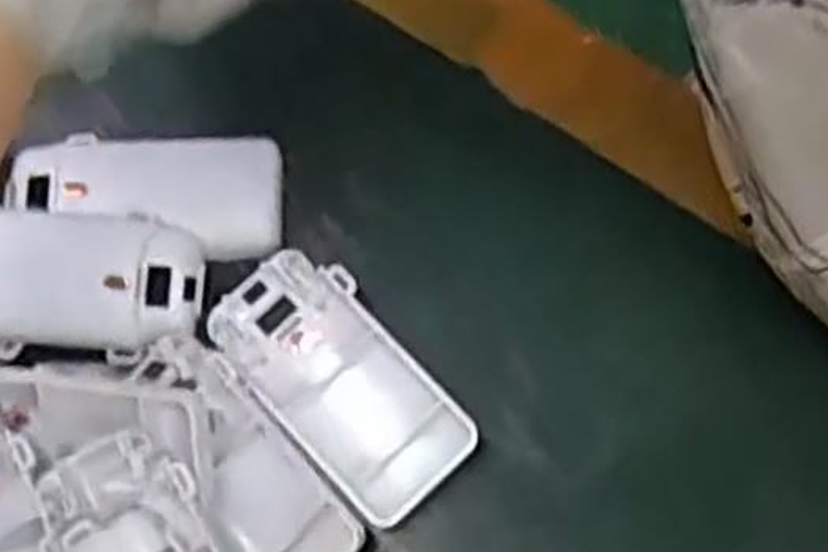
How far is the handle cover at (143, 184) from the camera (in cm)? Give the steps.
Opposite edges: (5, 195), (282, 200)
True size ≈ 9.7 cm
Size in pixels = sqrt((282 - 5)^2 + (200 - 195)^2) = 277 px
Focal length ≈ 1170 px
Depth = focal length * true size / size in pixels = 1170 * 9.7 / 277 = 41.0 cm
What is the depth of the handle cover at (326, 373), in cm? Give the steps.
Opposite edges: (251, 273), (434, 490)
True size ≈ 9.5 cm
Size in pixels = sqrt((434 - 251)^2 + (490 - 273)^2) = 284 px
Depth = focal length * true size / size in pixels = 1170 * 9.5 / 284 = 39.1 cm
